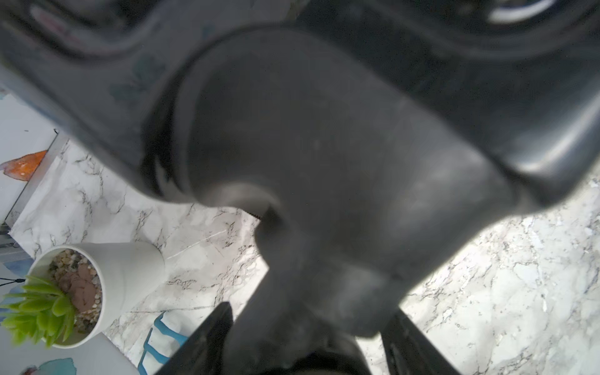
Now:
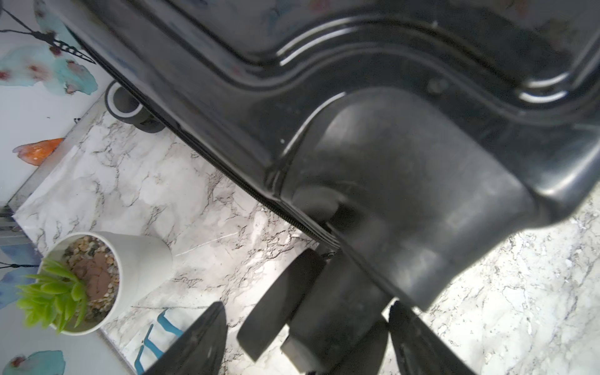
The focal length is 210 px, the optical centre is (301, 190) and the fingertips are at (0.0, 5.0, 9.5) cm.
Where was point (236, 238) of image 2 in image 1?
[225, 236]
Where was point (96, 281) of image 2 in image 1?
[81, 294]
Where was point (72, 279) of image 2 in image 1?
[56, 294]
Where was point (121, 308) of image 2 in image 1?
[110, 318]
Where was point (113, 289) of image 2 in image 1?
[100, 299]
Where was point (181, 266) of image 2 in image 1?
[174, 268]
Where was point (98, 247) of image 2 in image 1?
[81, 259]
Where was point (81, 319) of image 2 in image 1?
[70, 332]
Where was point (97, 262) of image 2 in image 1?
[80, 275]
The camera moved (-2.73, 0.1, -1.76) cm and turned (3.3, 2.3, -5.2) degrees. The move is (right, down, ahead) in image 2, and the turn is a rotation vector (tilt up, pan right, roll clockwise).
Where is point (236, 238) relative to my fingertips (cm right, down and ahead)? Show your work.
In image 1: (225, 236)
Lens distortion: small
Without the rotation = (225, 236) rotated by (-3.3, -2.3, 5.2) degrees = (210, 242)
Parallax in x = 210 - 236 = -26 px
Pixels from centre = 210 - 301 = -91 px
Depth = (focal length * move right - pixels from centre * move ahead) / parallax = (210 * (-2.73) - (-91) * (-1.76)) / (-26) = (-573.3 - 160.16) / (-26) = -733.46 / (-26) = 28.2 cm
Right of the camera ≈ -8.8 cm
Down from the camera ≈ 6.1 cm
Offset = (right, down, depth) - fingertips = (-8.8, 6.1, 28.2) - (0.0, 5.0, 9.5) = (-8.8, 1.1, 18.7) cm
Between the fingers? no
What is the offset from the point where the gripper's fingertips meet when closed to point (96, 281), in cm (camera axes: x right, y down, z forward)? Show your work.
In image 1: (81, 294)
Lens distortion: small
Without the rotation = (81, 294) rotated by (-3.3, -2.3, 5.2) degrees = (46, 292)
Parallax in x = 46 - 96 = -50 px
Pixels from centre = 46 - 301 = -255 px
Depth = (focal length * move right - pixels from centre * move ahead) / parallax = (210 * (-2.73) - (-255) * (-1.76)) / (-50) = (-573.3 - 448.8) / (-50) = -1022.1 / (-50) = 20.4 cm
Right of the camera ≈ -20.1 cm
Down from the camera ≈ 8.3 cm
Offset = (right, down, depth) - fingertips = (-20.1, 8.3, 20.4) - (0.0, 5.0, 9.5) = (-20.1, 3.3, 10.9) cm
Between the fingers? no
